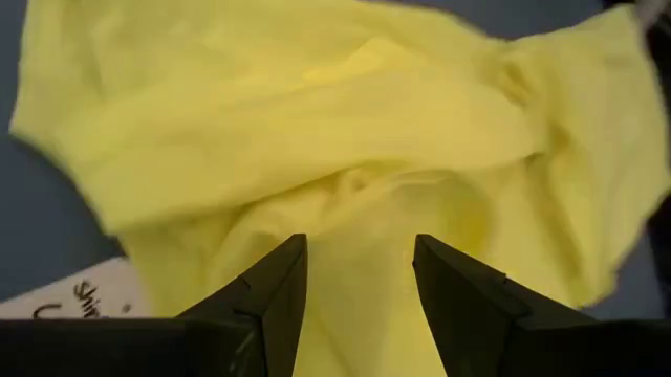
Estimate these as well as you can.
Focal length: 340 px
**Depth reading at pixel <41, 182>, in millimetres?**
Around 123 mm

**Which one is more distant from the lens: pixel <121, 57> or pixel <19, 302>?**
Pixel <121, 57>

**Where along the depth axis is pixel <243, 263>, counting from the camera, in millimetres?**
Around 138 mm

**what depth is pixel <464, 263> at
Measure in millimetres.**
Around 83 mm

**Less than 200 mm between the lens and pixel <35, 216>? Yes or no?**
Yes

**Camera distance of pixel <87, 94>, in millimetres?**
Around 134 mm

